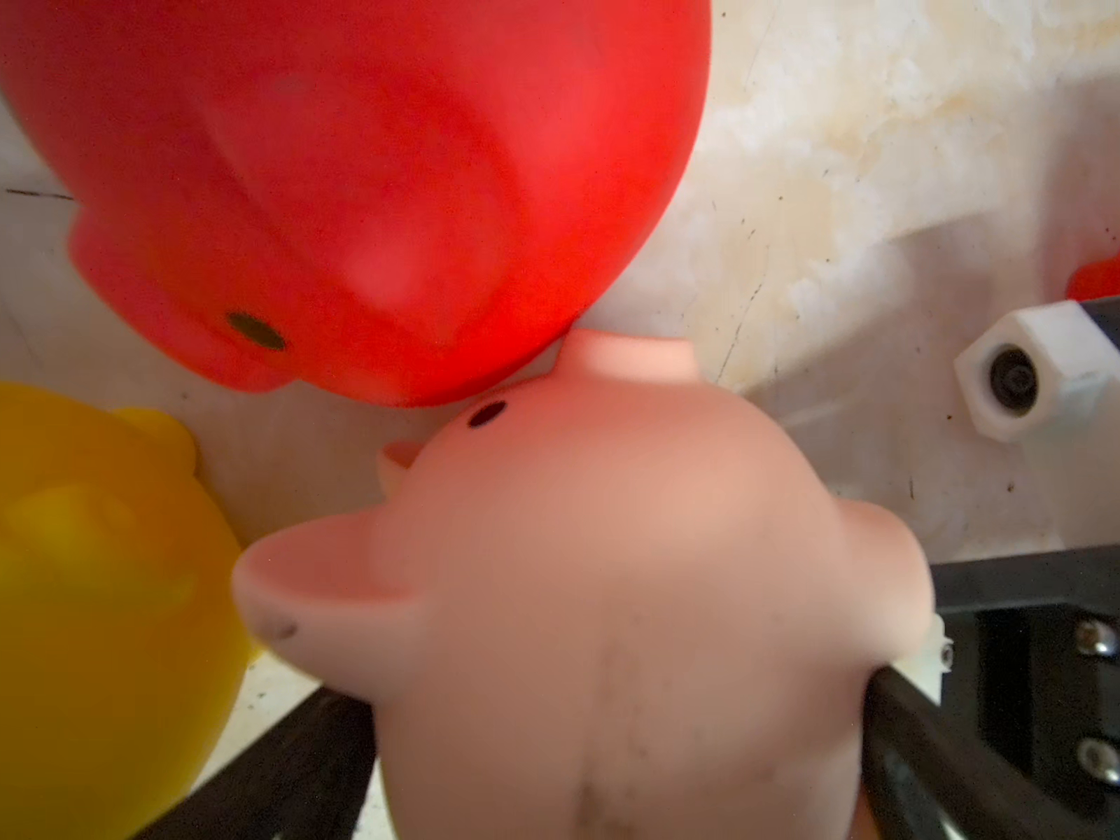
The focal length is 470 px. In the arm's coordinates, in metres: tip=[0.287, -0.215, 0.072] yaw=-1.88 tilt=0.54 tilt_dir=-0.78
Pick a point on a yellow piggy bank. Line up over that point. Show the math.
Yellow piggy bank: pixel (63, 581)
Going straight down, the gripper lands at: (562, 578)
Gap right in the picture ≈ -0.081 m
Gap up in the picture ≈ 0.030 m
Picture right, in the arm's axes = (cos(yaw), sin(yaw)) = (cos(-1.88), sin(-1.88)) = (-0.304, -0.953)
Picture up, in the arm's axes = (-sin(yaw), cos(yaw)) = (0.953, -0.304)
Move = gap right × picture right + gap up × picture up = -0.081 × (-0.304, -0.953) + 0.030 × (0.953, -0.304) = (0.053, 0.068) m
New position = tip + move = (0.287, -0.215) + (0.053, 0.068) = (0.340, -0.147) m
Length of the move = √(0.053² + 0.068²) = 0.086 m
Lined up already (within 0.02 m)? 0.086 ≥ 0.02, so no
